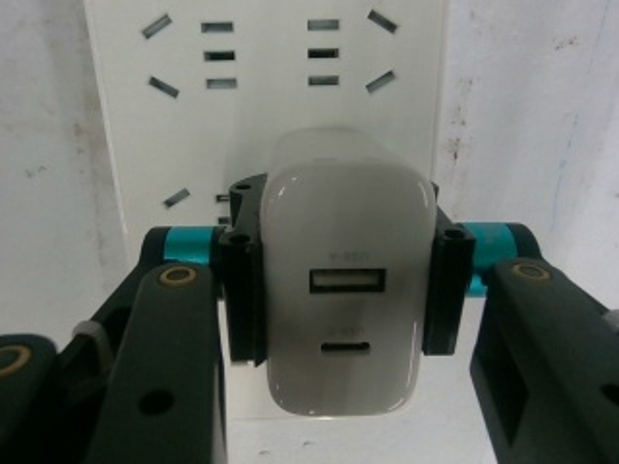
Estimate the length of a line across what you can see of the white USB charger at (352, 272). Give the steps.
True span ≈ 3.3 cm
Edges: (265, 272), (428, 272)
Span in pixels = 428 - 265 = 163 px
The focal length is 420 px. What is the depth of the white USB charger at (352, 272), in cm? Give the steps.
Depth = focal length · true span / span in pixels = 420 · 3.3 / 163 = 8.5 cm
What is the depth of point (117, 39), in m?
0.099
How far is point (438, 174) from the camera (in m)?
0.141
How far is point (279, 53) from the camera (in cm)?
10.1
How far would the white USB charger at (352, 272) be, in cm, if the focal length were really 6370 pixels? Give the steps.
Depth = focal length · true span / span in pixels = 6370 · 3.3 / 163 = 129.0 cm
